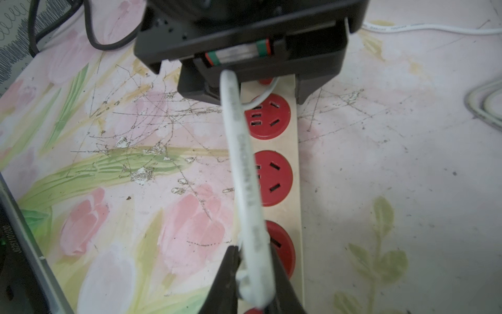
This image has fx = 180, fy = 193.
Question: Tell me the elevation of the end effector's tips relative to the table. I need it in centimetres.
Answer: 5.2 centimetres.

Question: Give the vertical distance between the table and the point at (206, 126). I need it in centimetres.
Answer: 0.0 centimetres.

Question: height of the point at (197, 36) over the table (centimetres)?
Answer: 10.5 centimetres.

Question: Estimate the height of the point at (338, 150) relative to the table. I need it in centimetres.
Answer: 0.0 centimetres.

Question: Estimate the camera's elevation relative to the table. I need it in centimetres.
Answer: 15.5 centimetres.

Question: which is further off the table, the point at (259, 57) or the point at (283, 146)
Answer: The point at (259, 57).

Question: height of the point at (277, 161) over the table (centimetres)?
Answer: 3.2 centimetres.

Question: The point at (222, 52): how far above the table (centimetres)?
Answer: 9.7 centimetres.

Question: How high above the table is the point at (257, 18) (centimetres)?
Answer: 10.5 centimetres.

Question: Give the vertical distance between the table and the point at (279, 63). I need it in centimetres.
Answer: 8.6 centimetres.

